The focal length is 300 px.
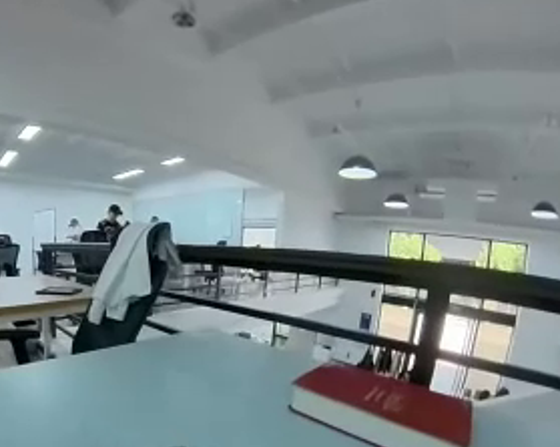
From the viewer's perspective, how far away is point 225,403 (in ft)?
1.446

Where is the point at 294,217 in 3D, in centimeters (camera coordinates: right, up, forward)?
(26.6, 11.7, 591.9)

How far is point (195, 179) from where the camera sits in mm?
5718

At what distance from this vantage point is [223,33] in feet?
12.169

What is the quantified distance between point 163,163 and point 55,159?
6.562ft

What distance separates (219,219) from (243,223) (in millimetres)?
458

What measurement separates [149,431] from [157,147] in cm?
375.8

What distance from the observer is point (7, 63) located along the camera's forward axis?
203.7 cm

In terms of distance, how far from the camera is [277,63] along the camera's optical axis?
4473 mm

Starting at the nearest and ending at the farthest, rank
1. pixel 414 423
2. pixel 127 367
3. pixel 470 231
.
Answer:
1. pixel 414 423
2. pixel 127 367
3. pixel 470 231

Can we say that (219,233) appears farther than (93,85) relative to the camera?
Yes

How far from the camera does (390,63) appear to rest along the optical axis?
428.1 cm

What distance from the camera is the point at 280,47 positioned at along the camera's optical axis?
4151mm

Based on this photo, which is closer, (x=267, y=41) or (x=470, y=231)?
(x=267, y=41)

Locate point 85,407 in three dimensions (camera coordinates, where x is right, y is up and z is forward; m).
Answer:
(-0.291, -0.276, 0.339)

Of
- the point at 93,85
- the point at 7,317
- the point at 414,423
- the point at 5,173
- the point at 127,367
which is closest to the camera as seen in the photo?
the point at 414,423

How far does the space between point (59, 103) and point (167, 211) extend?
3.084m

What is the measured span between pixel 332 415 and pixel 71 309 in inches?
48.54

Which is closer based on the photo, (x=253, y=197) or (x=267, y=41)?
(x=267, y=41)

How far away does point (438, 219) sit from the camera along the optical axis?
239.81 inches

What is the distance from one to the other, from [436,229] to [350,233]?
170.5cm

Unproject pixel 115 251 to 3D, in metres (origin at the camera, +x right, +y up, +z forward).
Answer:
(-0.628, -0.087, 1.059)

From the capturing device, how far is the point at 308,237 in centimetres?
605.0
